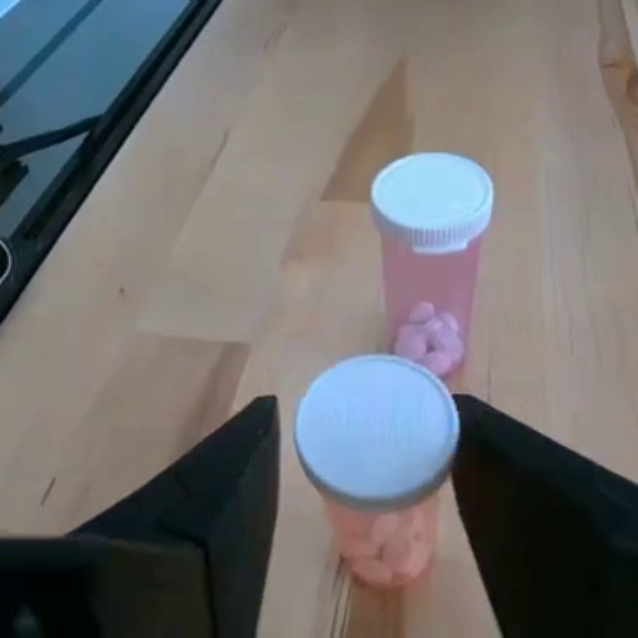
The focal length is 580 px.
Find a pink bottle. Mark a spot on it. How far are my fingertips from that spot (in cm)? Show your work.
Where the fingertips would meet: pixel (373, 416), depth: about 10.9 cm
Pink bottle: pixel (374, 419), depth: about 9.4 cm
Ahead = object depth - fingertip depth = 9.4 - 10.9 = -1.5 cm
Right of the fingertips: about -0.1 cm
Down from the fingertips: about -0.2 cm
Distance = sqrt(ahead^2 + right^2 + down^2) = sqrt((-1.5)^2 + (-0.1)^2 + (-0.2)^2) = 1.5 cm
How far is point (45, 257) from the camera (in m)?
0.223
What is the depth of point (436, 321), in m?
0.147
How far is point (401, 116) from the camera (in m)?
0.256
